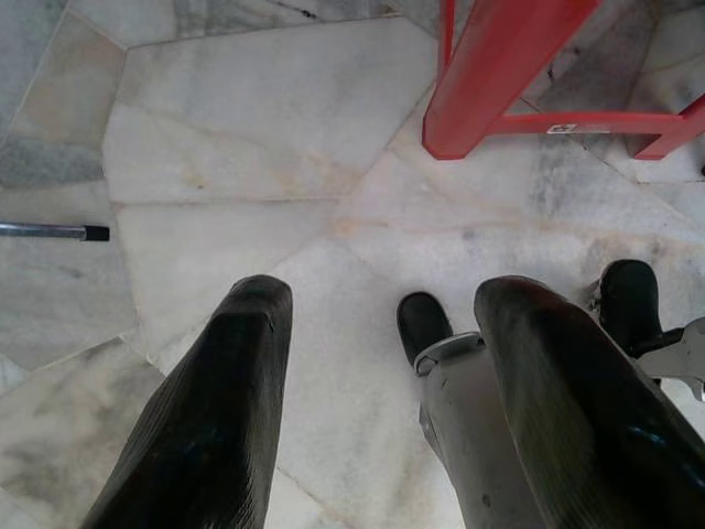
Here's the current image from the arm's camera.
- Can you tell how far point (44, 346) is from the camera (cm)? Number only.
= 65.8
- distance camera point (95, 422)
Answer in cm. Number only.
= 65.6
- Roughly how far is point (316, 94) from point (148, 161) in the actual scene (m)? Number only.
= 0.262
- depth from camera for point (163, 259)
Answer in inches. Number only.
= 25.5
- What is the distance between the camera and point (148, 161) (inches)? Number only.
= 25.6
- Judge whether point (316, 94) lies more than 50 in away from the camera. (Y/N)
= N
